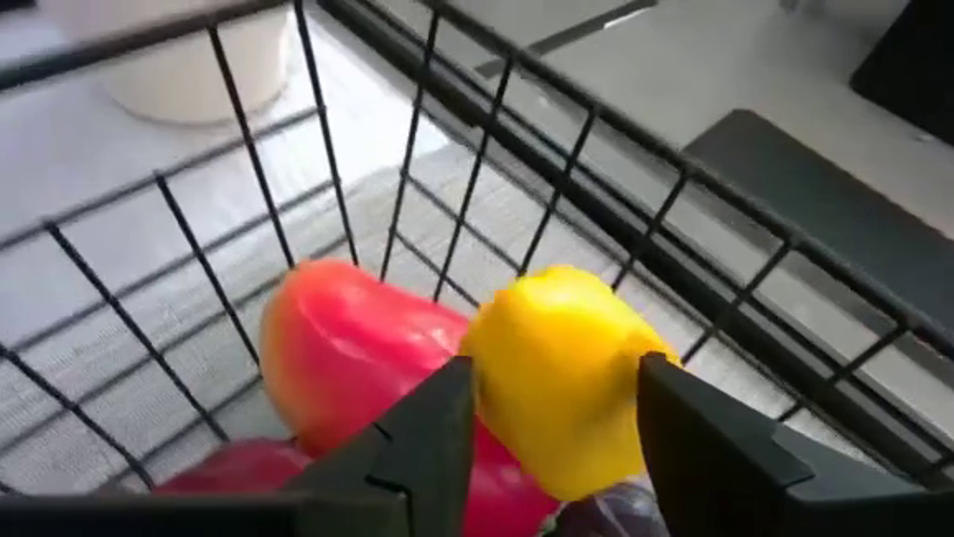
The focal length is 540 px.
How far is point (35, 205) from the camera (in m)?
0.23
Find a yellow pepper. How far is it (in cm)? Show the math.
Location: (554, 396)
Endpoints: (503, 444), (640, 316)
Apparent span = sqrt((640 - 503)**2 + (444 - 316)**2) = 187 px
Physical span ~ 4.0 cm
Distance from the camera = focal length * physical span / apparent span = 540 * 4.0 / 187 = 11.6 cm
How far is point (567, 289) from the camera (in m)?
0.11
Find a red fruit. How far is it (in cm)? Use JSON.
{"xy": [350, 363], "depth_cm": 14.7}
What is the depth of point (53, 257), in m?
0.21
